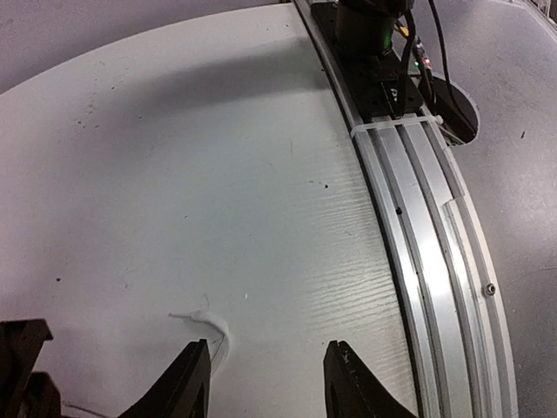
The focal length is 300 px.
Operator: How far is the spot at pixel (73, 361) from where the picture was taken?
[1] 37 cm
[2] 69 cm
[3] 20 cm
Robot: 3
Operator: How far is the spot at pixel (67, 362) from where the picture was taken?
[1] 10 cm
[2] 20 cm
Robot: 2
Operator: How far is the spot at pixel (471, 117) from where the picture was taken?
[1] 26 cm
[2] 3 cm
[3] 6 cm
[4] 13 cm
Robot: 1
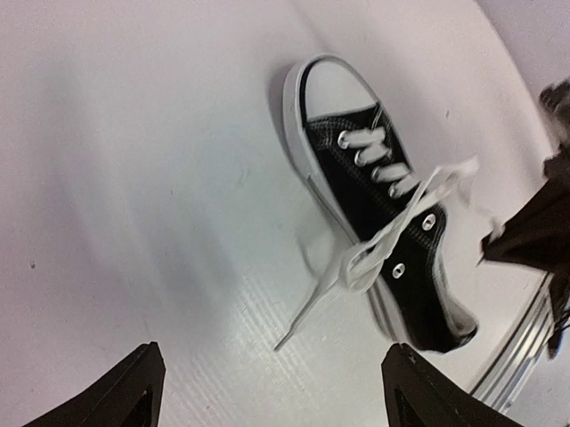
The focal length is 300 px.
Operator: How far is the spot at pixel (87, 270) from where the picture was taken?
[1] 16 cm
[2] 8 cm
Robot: 1
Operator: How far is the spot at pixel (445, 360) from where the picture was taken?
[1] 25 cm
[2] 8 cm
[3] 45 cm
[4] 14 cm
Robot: 1
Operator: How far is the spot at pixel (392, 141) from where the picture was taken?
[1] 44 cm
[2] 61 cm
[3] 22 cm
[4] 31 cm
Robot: 3
